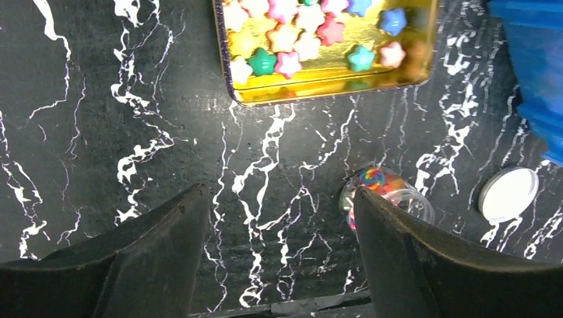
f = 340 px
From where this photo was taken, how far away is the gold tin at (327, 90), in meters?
0.297 meters
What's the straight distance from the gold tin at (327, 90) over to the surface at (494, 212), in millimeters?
325 millimeters
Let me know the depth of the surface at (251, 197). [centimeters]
35.7 centimeters
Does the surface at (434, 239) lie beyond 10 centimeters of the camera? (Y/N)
N
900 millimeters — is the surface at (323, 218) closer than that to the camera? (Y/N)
Y
